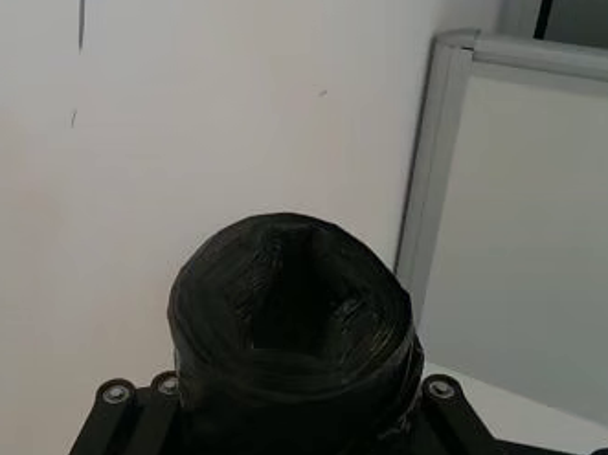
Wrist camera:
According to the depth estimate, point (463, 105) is 69 centimetres from the camera.
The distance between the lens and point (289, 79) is 42 centimetres.
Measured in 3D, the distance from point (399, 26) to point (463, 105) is 15 centimetres.
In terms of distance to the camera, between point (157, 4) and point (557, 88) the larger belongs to point (557, 88).
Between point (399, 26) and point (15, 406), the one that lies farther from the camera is point (399, 26).
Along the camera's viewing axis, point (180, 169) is 34 centimetres out.
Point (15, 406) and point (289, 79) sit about 23 centimetres from each other.
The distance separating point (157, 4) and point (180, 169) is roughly 8 centimetres.
